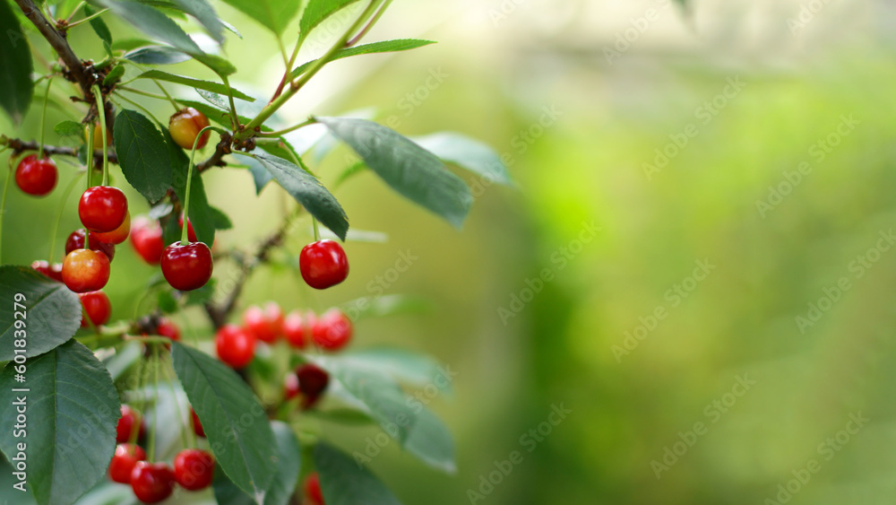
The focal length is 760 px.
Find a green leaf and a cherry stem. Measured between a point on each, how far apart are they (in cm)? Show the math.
Green leaf: at (406, 168), depth ~ 25.7 cm
Cherry stem: at (188, 187), depth ~ 25.8 cm
Offset across the image ~ 7.4 cm
Depth offset = 25.8 - 25.7 = 0.1 cm
Total distance = sqrt(offset across the image**2 + depth offset**2) = sqrt(7.4**2 + 0.1**2) = 7.4 cm
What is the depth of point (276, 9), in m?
0.26
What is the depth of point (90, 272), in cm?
27.7
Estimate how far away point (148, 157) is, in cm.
27.1
